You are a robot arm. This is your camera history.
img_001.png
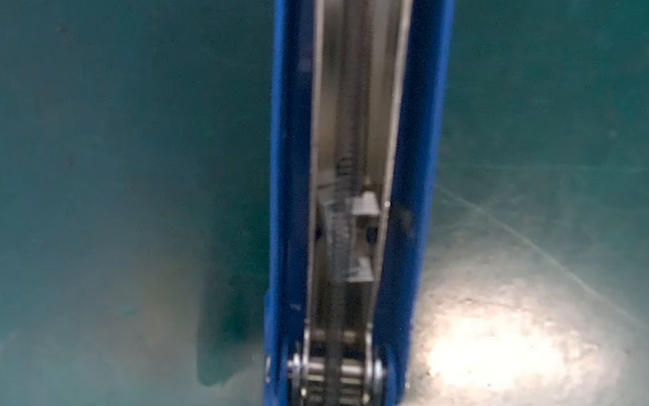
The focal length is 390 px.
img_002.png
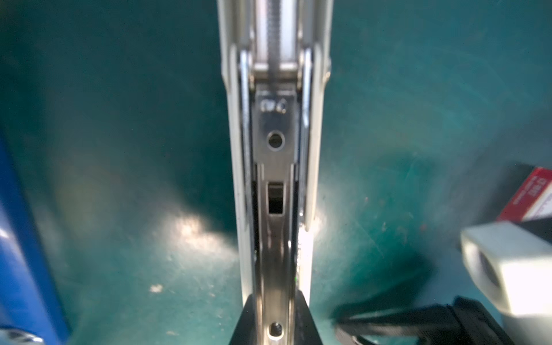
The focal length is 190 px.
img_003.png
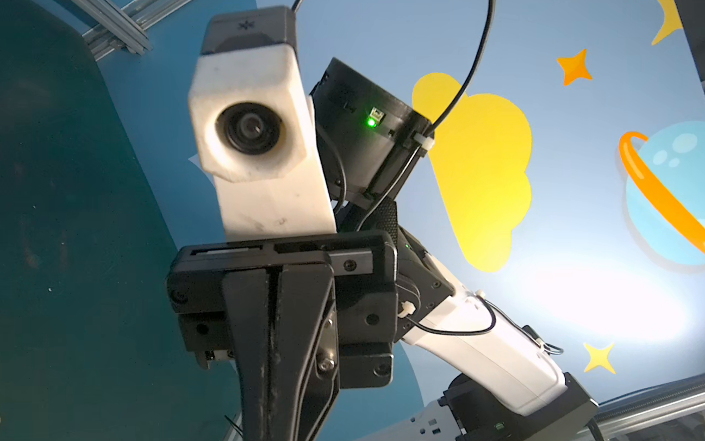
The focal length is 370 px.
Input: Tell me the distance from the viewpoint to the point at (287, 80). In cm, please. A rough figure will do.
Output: 9 centimetres.
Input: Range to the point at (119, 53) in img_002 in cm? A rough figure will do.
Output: 6 centimetres.
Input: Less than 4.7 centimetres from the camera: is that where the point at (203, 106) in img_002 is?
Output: No.
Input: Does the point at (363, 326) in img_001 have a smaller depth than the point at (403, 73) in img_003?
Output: Yes.
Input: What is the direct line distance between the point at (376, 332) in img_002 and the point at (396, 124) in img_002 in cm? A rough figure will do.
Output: 14 centimetres.
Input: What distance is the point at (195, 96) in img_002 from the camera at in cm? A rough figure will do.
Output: 7 centimetres.
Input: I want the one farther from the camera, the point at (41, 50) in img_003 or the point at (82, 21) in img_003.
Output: The point at (82, 21) in img_003.
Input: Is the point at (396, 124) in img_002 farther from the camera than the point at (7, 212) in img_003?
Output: No.
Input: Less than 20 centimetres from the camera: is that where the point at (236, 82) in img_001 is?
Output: Yes.
